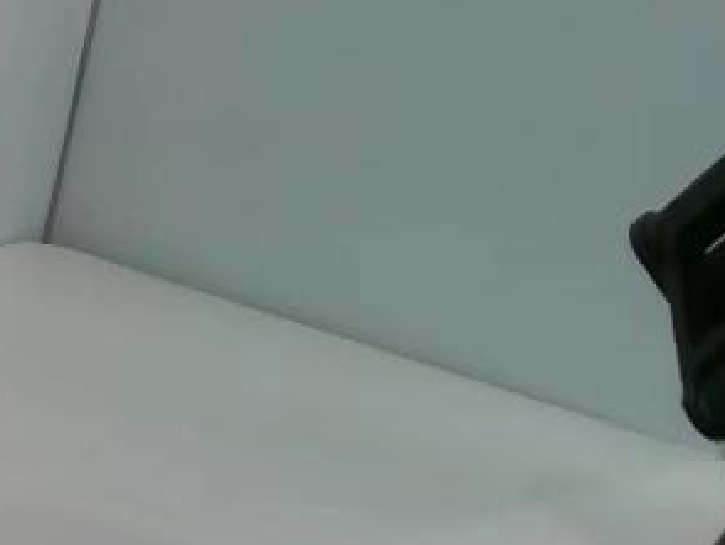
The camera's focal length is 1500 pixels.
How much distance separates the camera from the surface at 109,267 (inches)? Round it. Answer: Approx. 33 inches.
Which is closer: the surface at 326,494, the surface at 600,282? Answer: The surface at 326,494.
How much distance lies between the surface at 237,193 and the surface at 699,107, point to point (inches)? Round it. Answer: Approx. 10 inches.
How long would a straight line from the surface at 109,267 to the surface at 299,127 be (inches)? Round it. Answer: Approx. 5 inches.
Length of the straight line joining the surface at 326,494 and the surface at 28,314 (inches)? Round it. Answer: Approx. 8 inches.
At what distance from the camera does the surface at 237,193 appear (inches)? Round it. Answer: Approx. 32 inches.
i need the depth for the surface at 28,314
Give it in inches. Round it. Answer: Approx. 28 inches.
